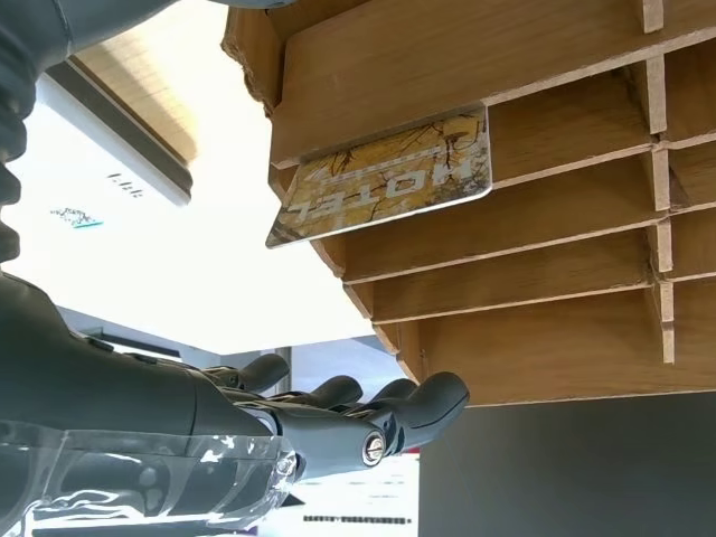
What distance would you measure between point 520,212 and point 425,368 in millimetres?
96

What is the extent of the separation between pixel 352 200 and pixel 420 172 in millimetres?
16

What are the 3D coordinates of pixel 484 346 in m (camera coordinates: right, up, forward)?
(0.056, -0.034, 0.213)

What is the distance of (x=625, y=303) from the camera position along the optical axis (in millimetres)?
196

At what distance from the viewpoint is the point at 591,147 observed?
120mm

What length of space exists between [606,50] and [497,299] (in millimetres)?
89

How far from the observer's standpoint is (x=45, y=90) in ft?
0.589

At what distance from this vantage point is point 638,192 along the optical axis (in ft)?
0.441

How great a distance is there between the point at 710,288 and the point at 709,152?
0.078m

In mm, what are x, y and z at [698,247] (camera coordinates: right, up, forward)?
(100, 6, 143)

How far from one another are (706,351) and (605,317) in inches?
1.37

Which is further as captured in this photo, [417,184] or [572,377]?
[572,377]

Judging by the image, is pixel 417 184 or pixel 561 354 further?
pixel 561 354

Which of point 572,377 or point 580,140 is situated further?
point 572,377

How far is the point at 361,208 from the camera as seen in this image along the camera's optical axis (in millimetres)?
104

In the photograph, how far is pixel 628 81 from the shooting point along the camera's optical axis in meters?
0.121

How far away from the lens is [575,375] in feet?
0.633

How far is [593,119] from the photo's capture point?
12.3 cm

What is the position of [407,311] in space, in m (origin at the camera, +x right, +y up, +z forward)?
(0.019, -0.016, 0.183)

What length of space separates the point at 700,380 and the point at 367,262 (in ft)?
0.414

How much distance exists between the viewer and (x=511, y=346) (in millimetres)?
208
